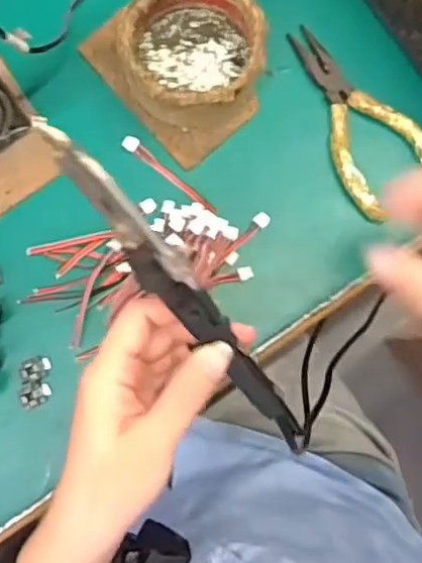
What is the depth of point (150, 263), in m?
0.281
